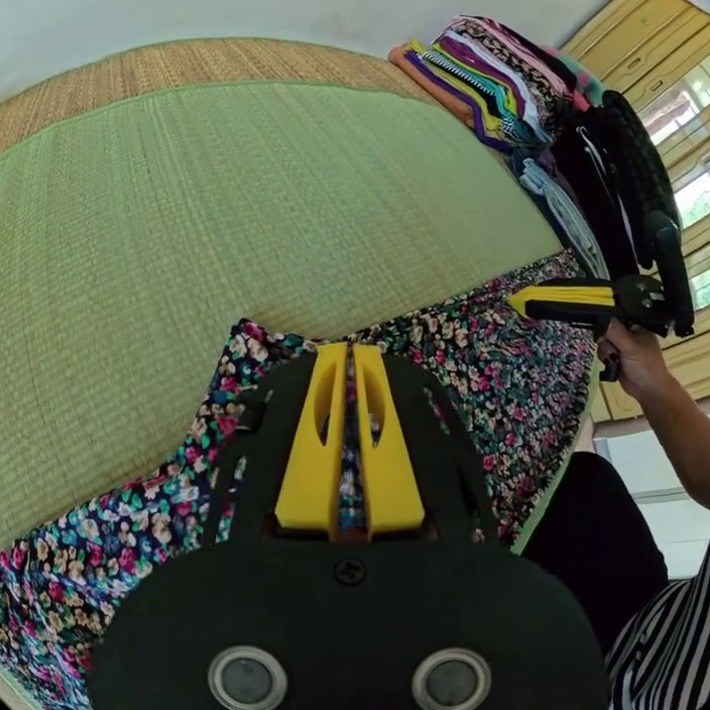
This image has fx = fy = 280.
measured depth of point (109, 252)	15.2 centimetres
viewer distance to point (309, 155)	25.5 centimetres
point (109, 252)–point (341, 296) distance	18.2 centimetres
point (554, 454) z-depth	24.7 centimetres
